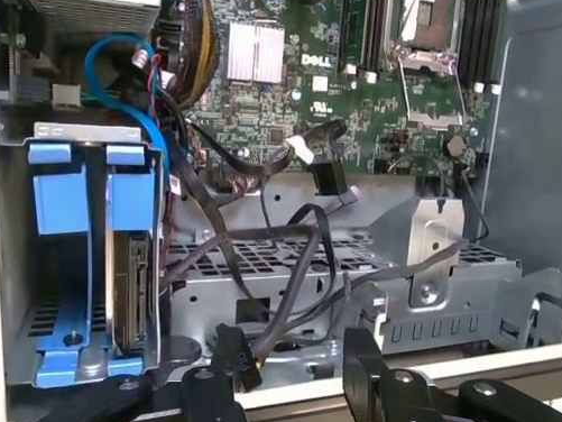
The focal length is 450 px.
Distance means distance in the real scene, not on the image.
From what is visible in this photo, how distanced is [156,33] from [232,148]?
0.332ft

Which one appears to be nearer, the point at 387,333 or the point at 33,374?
the point at 33,374

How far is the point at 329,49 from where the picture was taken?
1.192 ft

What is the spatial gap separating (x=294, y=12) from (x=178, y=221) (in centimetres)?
19.0

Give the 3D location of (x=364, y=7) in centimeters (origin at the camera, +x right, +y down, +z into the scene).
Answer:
(6.3, -15.4, 33.6)

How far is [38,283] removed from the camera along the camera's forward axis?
0.29 meters

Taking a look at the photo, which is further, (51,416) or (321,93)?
(321,93)

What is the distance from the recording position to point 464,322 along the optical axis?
36.8 centimetres

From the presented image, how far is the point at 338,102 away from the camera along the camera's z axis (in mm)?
377

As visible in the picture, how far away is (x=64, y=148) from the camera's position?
0.18 metres

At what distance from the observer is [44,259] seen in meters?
0.30

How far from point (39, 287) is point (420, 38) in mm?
363

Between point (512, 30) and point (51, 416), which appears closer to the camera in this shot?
point (51, 416)

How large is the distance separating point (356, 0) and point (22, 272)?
11.89 inches

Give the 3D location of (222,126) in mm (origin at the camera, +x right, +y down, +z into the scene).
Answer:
(-46, -66, 343)

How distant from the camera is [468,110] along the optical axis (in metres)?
0.43

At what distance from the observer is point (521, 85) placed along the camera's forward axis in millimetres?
414

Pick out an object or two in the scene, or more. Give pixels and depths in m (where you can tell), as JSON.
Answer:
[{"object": "black connector", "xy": [239, 364]}, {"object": "disk", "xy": [131, 291], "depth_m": 0.214}, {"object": "perforated metal bracket", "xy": [368, 263]}]
